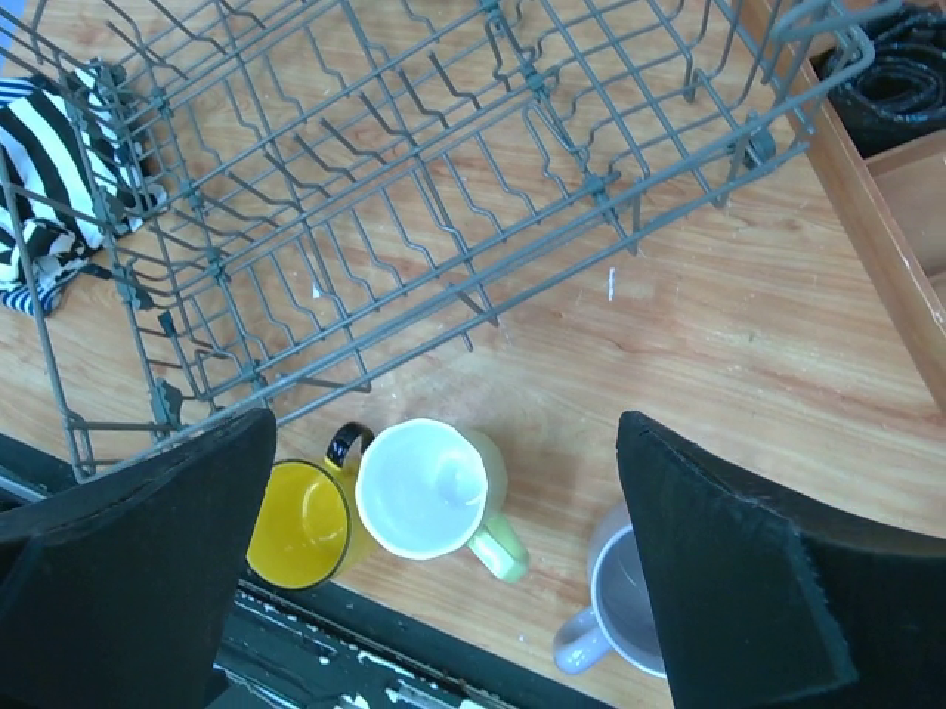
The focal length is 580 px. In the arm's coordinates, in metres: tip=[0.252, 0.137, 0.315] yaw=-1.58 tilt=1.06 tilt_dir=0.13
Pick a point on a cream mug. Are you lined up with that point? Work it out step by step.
Cream mug: pixel (432, 483)
Spot straight below the gripper: (556, 443)
Offset right in the picture ≈ -0.090 m
Offset up in the picture ≈ -0.030 m
Picture right, in the arm's axes = (cos(yaw), sin(yaw)) = (cos(-1.58), sin(-1.58)) = (-0.009, -1.000)
Picture up, in the arm's axes = (-sin(yaw), cos(yaw)) = (1.000, -0.009)
Move = offset right * picture right + offset up * picture up = -0.090 * (-0.009, -1.000) + (-0.030) * (1.000, -0.009) = (-0.029, 0.090) m
New position = tip + move = (0.252, 0.137) + (-0.029, 0.090) = (0.223, 0.227) m
Length of the move = sqrt((-0.029)^2 + 0.090^2) = 0.095 m
Lined up (within 0.02 m)? 0.095 >= 0.02, so no
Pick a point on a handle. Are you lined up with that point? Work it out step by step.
Handle: pixel (497, 545)
Spot straight below the gripper: (556, 443)
Offset right in the picture ≈ -0.026 m
Offset up in the picture ≈ -0.061 m
Picture right, in the arm's axes = (cos(yaw), sin(yaw)) = (cos(-1.58), sin(-1.58)) = (-0.009, -1.000)
Picture up, in the arm's axes = (-sin(yaw), cos(yaw)) = (1.000, -0.009)
Move = offset right * picture right + offset up * picture up = -0.026 * (-0.009, -1.000) + (-0.061) * (1.000, -0.009) = (-0.061, 0.027) m
New position = tip + move = (0.252, 0.137) + (-0.061, 0.027) = (0.191, 0.164) m
Length of the move = sqrt((-0.061)^2 + 0.027^2) = 0.067 m
Lined up (within 0.02 m)? 0.067 >= 0.02, so no
